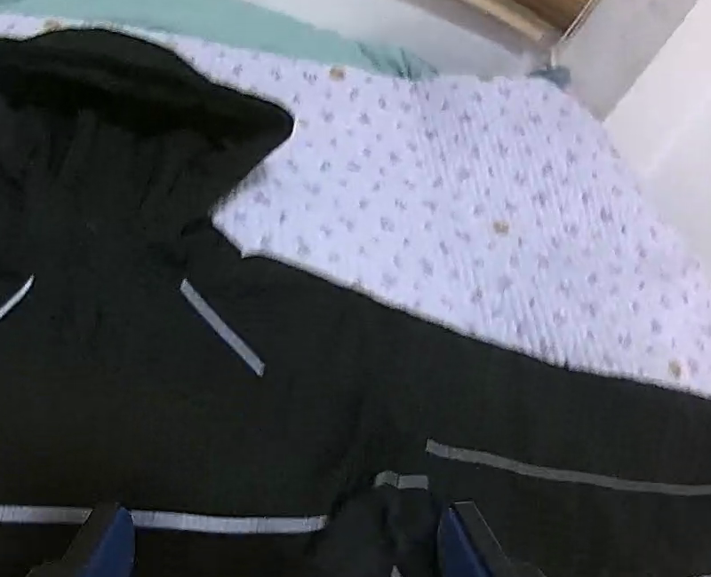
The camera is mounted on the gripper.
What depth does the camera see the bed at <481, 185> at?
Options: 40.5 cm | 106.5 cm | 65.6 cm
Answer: 65.6 cm
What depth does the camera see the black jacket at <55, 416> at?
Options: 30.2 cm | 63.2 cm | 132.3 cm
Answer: 30.2 cm
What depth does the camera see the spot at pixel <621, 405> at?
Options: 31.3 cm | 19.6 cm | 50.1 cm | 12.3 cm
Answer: 50.1 cm
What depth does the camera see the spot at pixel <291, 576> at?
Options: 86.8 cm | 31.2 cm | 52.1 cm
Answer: 31.2 cm
